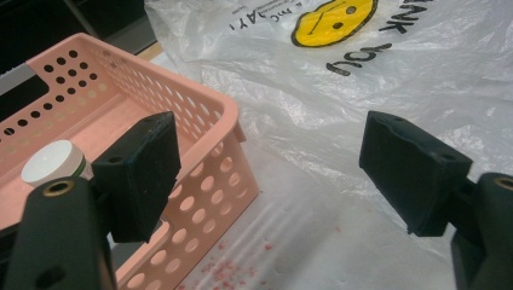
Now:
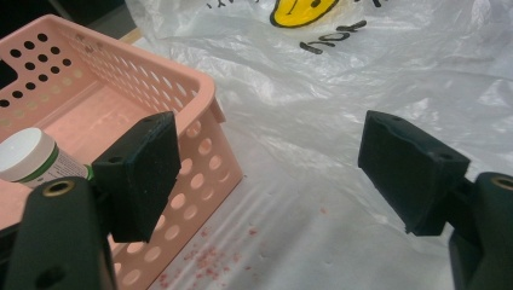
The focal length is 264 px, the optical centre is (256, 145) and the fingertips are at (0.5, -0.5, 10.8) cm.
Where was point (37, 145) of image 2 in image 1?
[68, 157]
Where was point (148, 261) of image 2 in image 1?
[168, 272]
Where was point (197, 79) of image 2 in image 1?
[221, 100]
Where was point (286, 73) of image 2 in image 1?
[316, 95]
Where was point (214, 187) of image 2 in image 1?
[232, 203]
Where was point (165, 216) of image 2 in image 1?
[185, 229]
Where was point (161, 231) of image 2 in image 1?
[182, 243]
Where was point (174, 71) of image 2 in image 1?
[196, 91]
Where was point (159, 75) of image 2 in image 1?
[182, 94]
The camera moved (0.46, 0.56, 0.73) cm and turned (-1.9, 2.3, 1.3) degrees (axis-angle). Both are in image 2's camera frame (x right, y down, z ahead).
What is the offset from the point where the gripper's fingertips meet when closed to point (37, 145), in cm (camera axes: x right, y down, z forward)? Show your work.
Same point in image 1: (68, 157)
Lens distortion: small
With the camera's turn undone = (68, 157) rotated by (1.9, -2.3, -1.3) degrees = (52, 153)
Parallax in x = 52 - 37 = 15 px
Pixels from centre = 52 - 256 = -204 px
Depth = (focal length * move right - pixels from centre * move ahead) / parallax = (264 * 0.46 - (-204) * 0.73) / 15 = (121.44 - (-148.92)) / 15 = 270.36 / 15 = 18.0 cm
Right of the camera ≈ -15.2 cm
Down from the camera ≈ 0.0 cm
Offset = (right, down, depth) - fingertips = (-15.2, 0.0, 18.0) - (0.5, -0.5, 10.8) = (-15.7, 0.5, 7.2) cm
Between the fingers? no
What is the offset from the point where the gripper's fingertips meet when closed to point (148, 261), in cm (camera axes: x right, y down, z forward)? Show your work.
Same point in image 1: (168, 272)
Lens distortion: small, but the point shifts too little to triangulate reliably
Depth by eye ≈ 14.6 cm
Right of the camera ≈ -6.1 cm
Down from the camera ≈ 6.5 cm
Offset = (right, down, depth) - fingertips = (-6.1, 6.5, 14.6) - (0.5, -0.5, 10.8) = (-6.6, 7.0, 3.8) cm
Between the fingers? no
